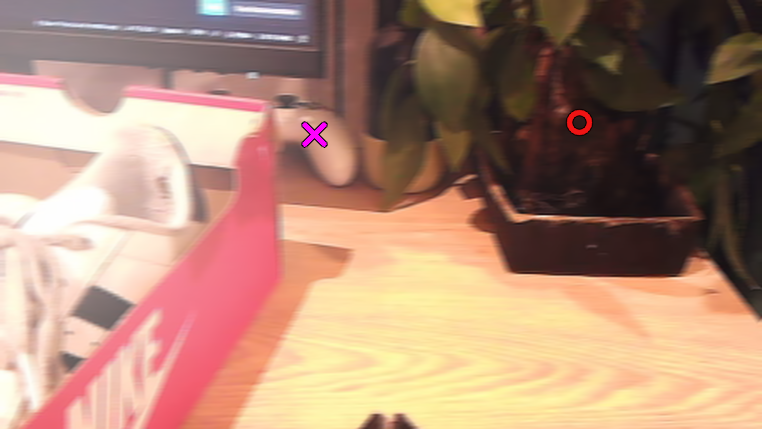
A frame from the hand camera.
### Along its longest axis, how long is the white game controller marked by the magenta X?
It comes to about 7.3 centimetres.

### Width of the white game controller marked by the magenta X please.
Approximately 3.7 centimetres.

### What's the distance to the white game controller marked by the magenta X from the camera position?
I'd estimate 54.6 centimetres.

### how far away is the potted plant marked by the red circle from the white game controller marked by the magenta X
Close to 20.4 centimetres.

